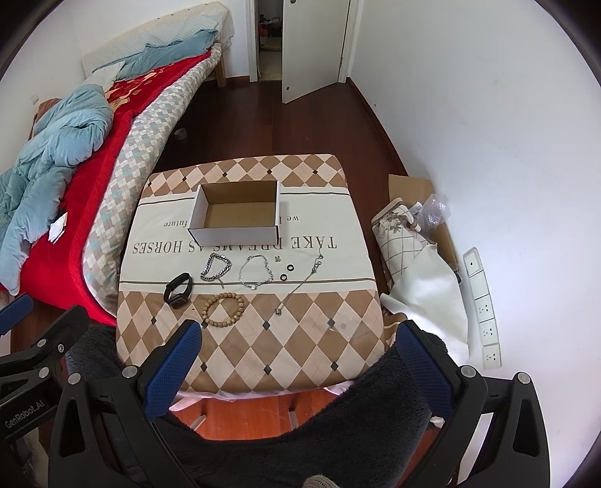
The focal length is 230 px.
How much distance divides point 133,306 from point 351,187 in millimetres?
1102

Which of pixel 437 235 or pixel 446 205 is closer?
pixel 446 205

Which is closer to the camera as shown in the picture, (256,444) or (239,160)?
(256,444)

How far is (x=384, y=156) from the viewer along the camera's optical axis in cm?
130.9

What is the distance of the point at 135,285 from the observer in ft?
1.40

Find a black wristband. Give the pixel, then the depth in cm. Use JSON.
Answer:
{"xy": [179, 289], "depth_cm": 43.1}

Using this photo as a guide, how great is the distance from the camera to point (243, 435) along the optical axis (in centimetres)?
63.9

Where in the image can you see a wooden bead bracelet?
[222,310]

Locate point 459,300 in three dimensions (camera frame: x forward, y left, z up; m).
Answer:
(0.673, -0.575, -0.163)

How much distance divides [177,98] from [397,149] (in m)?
1.25

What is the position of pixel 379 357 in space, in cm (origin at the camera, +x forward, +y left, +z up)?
(38.6, -15.1, -19.2)

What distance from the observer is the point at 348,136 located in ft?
4.51

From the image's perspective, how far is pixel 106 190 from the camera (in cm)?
51.2

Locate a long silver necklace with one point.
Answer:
(302,282)

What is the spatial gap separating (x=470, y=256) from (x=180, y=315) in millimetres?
936

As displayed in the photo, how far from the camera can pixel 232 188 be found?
0.49m

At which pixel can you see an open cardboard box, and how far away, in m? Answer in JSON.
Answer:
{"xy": [237, 217], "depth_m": 0.512}

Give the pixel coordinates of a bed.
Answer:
[75, 143]

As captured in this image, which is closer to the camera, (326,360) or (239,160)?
(326,360)

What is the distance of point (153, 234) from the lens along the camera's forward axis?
0.48 meters

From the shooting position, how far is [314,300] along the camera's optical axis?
43.9 centimetres

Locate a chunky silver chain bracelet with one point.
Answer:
(217, 267)

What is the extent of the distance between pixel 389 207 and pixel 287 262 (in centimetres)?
58.9
